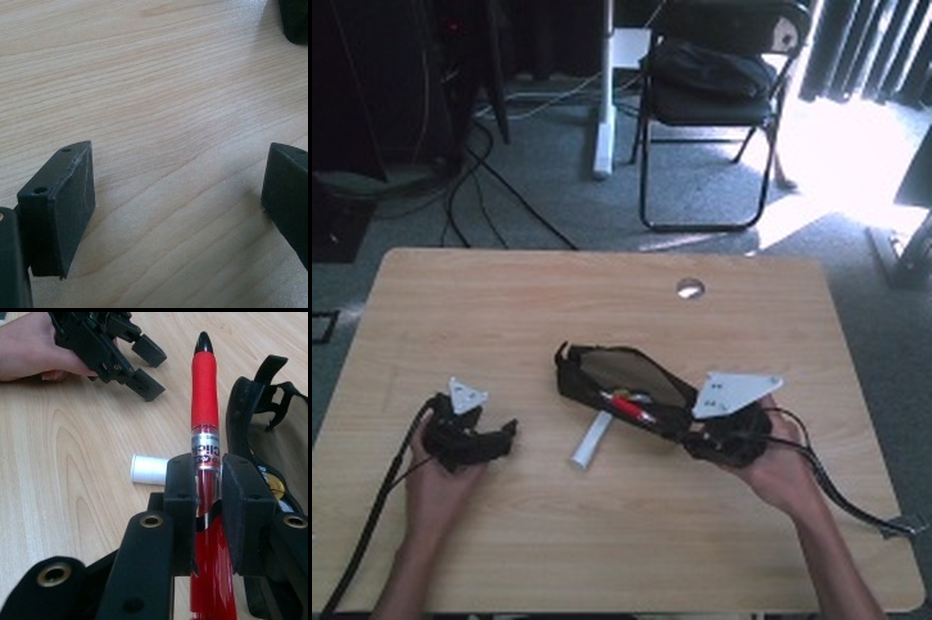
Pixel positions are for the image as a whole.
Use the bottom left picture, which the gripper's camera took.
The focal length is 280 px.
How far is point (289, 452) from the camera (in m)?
0.30
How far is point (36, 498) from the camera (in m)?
0.24
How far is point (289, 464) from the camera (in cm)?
28.8
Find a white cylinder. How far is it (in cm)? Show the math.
Position in the image: (149, 469)
Edge pixels: (147, 483), (150, 457)
Apparent size = √((150 − 147)² + (483 − 457)²) = 26 px
Real size ≈ 2.3 cm
Depth = focal length × real size / apparent size = 280 × 2.3 / 26 = 24.8 cm
